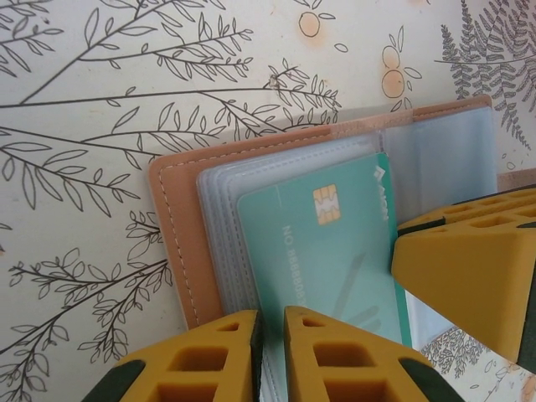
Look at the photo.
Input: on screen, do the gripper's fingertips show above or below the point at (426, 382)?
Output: Above.
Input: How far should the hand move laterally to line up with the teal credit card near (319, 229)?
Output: 1.5 cm to the right.
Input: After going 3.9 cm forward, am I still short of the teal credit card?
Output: No.
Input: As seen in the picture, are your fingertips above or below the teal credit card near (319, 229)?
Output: Below.
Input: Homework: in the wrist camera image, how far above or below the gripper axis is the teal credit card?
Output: 2.1 cm up.
